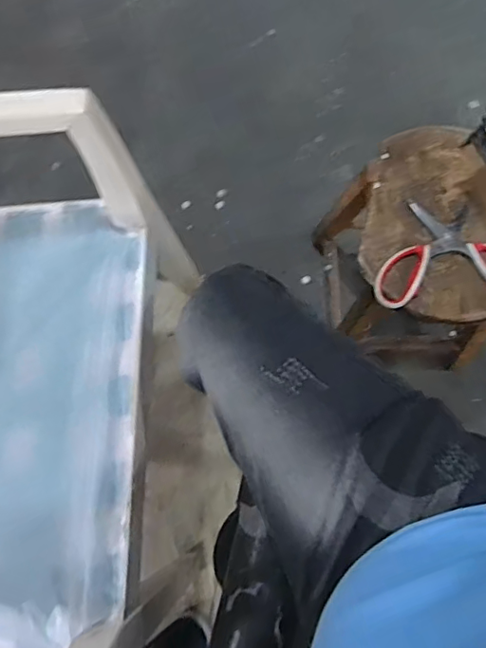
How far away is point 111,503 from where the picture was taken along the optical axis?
610 mm

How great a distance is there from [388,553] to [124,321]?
0.391 m

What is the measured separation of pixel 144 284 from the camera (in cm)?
67.8

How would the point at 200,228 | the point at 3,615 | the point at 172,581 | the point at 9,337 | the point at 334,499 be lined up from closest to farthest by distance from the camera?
the point at 334,499
the point at 3,615
the point at 9,337
the point at 172,581
the point at 200,228

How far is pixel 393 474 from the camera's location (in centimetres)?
46.9

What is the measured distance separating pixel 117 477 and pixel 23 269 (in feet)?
0.917

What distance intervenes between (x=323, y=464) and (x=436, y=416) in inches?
4.42

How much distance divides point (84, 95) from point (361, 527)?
48.3 centimetres

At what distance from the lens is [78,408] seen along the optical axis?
0.642m

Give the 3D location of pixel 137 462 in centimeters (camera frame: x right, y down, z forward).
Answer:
(-11.6, 15.3, 63.3)

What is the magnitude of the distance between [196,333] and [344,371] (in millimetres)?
163

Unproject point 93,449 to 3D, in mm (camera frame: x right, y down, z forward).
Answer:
(-164, 137, 630)

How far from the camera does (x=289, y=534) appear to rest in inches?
20.67

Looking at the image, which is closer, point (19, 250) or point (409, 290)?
point (409, 290)

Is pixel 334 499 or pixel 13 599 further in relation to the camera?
pixel 13 599

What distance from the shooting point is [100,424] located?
634 mm

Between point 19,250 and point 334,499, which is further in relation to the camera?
point 19,250

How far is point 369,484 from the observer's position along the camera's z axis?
0.474 m

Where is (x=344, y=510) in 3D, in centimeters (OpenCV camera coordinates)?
(9.2, 16.5, 48.7)

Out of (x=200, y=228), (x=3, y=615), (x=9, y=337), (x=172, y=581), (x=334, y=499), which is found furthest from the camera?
(x=200, y=228)

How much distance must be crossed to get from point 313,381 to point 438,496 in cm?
14.5

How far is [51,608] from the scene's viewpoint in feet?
1.985

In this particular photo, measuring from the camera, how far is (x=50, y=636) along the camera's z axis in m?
0.594
